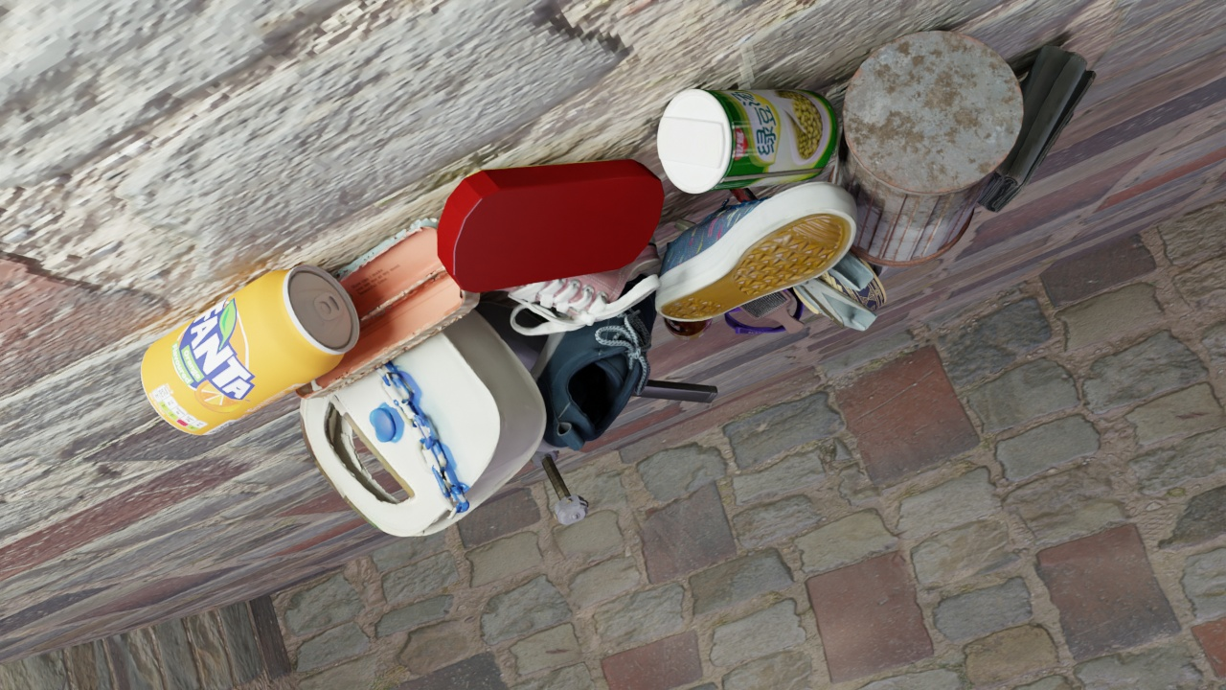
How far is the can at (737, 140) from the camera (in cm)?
61.6
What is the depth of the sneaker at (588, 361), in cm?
80.0
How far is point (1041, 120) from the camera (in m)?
0.765
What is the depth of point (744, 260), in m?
0.700
